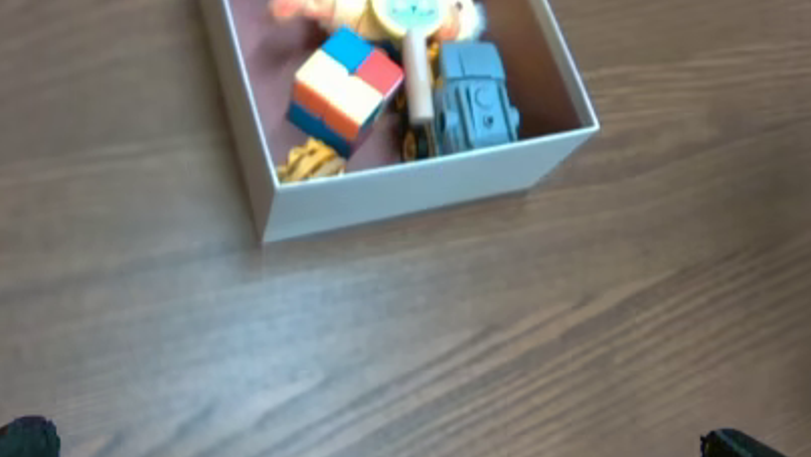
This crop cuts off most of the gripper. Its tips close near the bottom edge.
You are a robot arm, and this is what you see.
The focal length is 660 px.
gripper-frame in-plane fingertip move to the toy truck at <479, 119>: right by 0.058 meters; down by 0.042 meters
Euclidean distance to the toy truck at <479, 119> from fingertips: 0.304 meters
